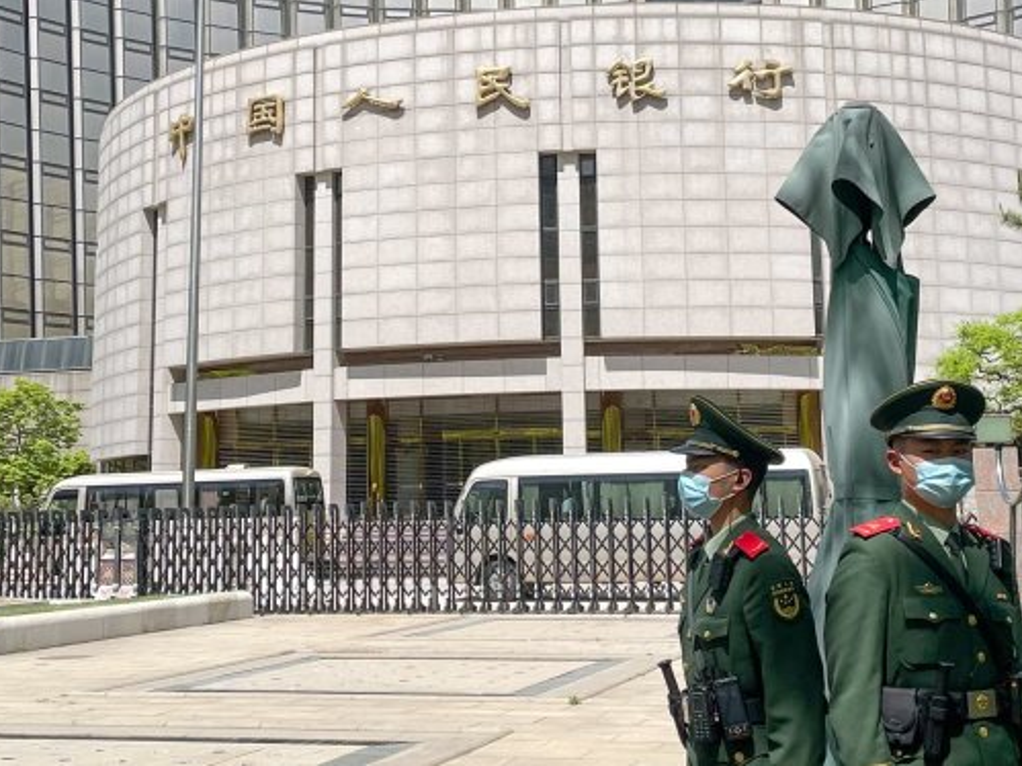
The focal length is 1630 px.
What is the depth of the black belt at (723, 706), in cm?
484.8
